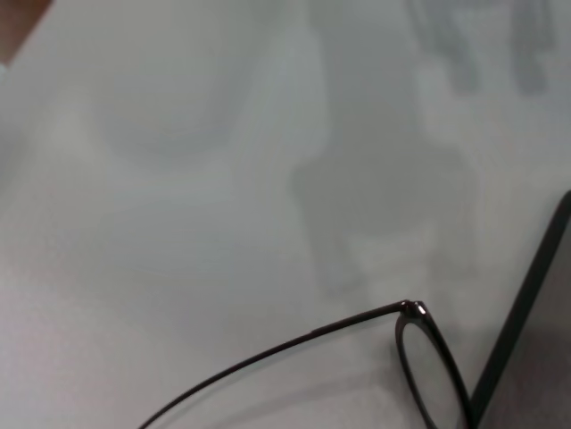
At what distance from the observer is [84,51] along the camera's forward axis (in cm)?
30.3

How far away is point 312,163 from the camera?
0.961 ft

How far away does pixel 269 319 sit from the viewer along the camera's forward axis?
27.7 centimetres

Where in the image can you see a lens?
(434, 374)

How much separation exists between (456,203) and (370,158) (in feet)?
0.170

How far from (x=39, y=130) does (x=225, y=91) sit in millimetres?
101

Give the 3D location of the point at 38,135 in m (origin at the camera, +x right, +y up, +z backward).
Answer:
(-0.136, 0.043, -0.293)

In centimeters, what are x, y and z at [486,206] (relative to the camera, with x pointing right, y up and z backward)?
(10.5, 0.5, -29.3)

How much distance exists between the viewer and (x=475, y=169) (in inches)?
11.63

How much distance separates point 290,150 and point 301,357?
109mm

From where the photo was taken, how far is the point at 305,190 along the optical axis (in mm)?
290

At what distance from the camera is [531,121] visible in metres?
0.302

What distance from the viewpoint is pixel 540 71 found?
307 millimetres

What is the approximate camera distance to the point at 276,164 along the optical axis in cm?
29.2

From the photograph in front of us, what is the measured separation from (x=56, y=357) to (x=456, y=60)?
264 millimetres
